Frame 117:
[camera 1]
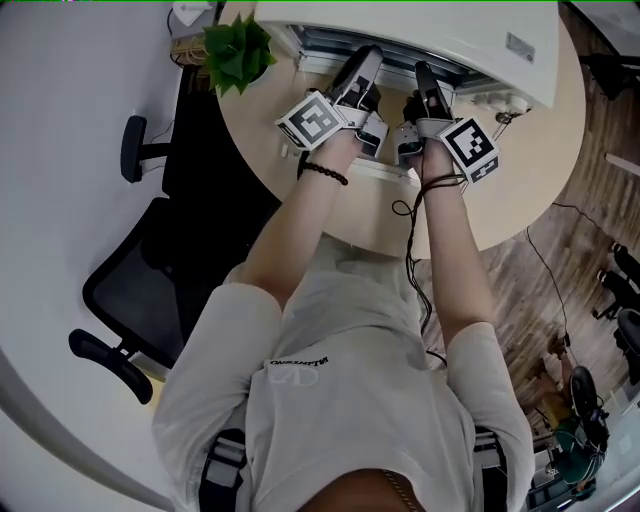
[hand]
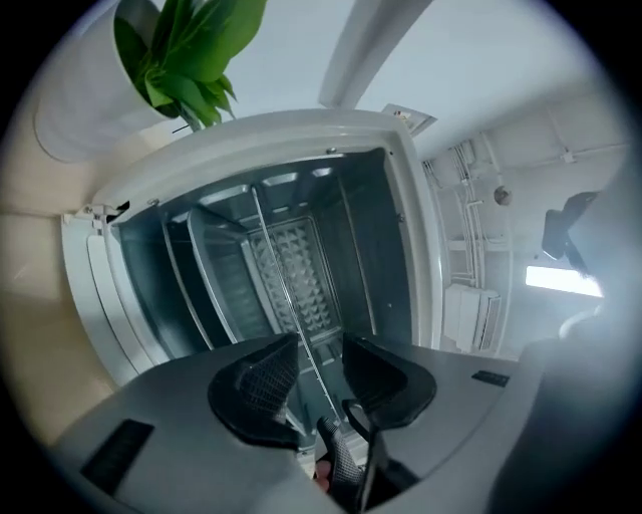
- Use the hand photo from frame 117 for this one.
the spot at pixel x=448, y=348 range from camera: 1994 mm
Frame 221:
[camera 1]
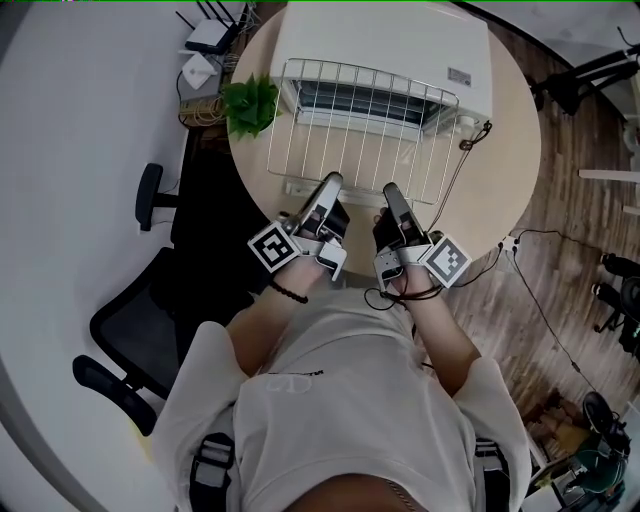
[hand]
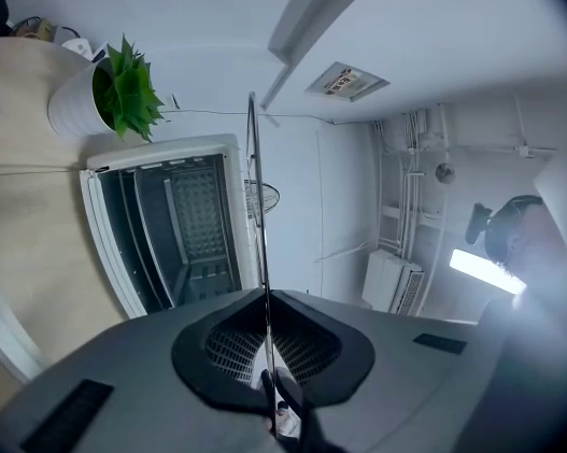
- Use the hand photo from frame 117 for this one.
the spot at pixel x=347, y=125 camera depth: 92 mm
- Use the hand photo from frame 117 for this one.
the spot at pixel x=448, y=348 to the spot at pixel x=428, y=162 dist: 3115 mm
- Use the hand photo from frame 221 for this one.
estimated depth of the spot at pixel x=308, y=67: 713 mm
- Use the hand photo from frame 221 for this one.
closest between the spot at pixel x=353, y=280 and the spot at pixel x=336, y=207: the spot at pixel x=336, y=207
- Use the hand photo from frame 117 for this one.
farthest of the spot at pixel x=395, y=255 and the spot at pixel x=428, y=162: the spot at pixel x=428, y=162
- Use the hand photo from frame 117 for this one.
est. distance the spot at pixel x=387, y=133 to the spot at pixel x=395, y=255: 108 mm
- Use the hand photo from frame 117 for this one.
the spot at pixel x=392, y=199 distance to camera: 120 mm
